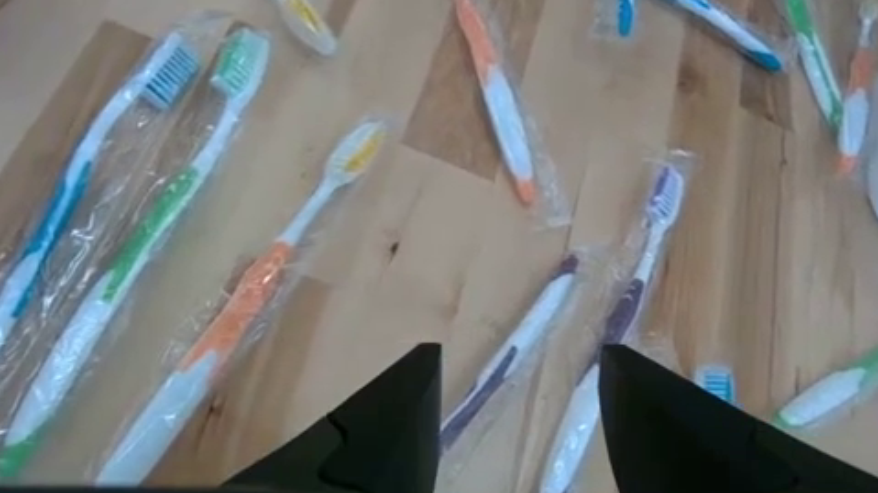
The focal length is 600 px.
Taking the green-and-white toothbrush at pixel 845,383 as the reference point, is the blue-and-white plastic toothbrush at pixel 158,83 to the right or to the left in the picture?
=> left
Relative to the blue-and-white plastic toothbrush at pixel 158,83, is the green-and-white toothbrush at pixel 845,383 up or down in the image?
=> down
